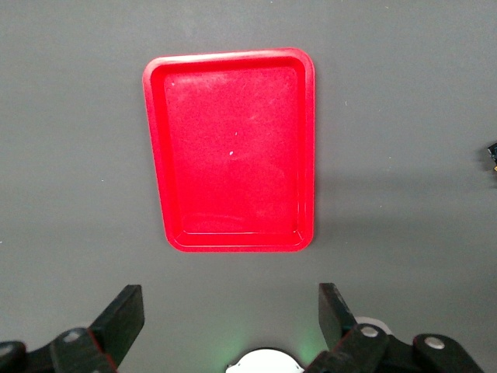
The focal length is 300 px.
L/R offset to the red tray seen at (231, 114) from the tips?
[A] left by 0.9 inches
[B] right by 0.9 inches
A
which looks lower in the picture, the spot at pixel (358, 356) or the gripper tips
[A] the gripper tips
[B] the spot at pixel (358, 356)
B
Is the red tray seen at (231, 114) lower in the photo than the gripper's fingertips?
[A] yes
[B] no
B
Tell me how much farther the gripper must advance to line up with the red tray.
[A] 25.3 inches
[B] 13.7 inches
B
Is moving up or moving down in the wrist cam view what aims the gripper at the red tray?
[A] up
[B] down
A
